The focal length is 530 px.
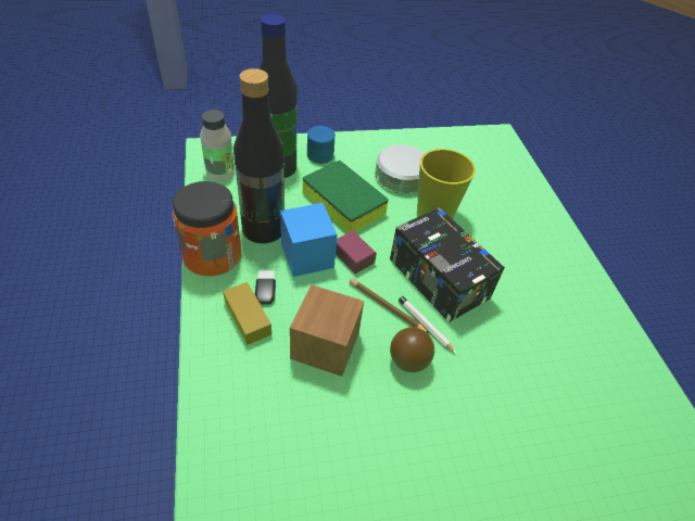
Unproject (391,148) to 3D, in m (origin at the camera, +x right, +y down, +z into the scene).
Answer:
(0.069, -0.176, 0.827)

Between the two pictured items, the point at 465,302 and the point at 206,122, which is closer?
the point at 465,302

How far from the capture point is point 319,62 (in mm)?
2532

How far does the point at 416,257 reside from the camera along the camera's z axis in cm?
65.9

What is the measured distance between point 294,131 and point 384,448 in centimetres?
45.7

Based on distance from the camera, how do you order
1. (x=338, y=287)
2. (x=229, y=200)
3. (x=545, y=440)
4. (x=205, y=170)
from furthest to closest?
(x=205, y=170)
(x=338, y=287)
(x=229, y=200)
(x=545, y=440)

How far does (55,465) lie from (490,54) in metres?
2.551

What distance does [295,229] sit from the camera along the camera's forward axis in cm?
65.4

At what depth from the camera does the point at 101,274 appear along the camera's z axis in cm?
159.7

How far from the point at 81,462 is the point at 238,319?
34.89 inches

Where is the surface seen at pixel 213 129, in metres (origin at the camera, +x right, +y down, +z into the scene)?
(-0.186, -0.182, 0.735)

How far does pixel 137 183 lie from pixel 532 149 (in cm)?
155.2

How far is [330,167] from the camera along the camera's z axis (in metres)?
0.791

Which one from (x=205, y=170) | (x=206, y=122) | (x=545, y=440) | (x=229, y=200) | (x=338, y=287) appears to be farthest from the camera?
(x=205, y=170)

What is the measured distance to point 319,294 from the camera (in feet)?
1.937

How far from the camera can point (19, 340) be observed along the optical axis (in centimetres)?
142.8

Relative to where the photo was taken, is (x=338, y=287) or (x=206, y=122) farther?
(x=206, y=122)

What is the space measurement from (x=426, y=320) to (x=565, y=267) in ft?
0.762

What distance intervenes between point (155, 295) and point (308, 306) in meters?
1.111

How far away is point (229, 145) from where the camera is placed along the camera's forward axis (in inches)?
30.06

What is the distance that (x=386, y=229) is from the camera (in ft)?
2.482

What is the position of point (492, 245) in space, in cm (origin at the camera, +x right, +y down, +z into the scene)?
(20.5, -2.1, 75.0)

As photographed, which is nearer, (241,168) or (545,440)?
(545,440)
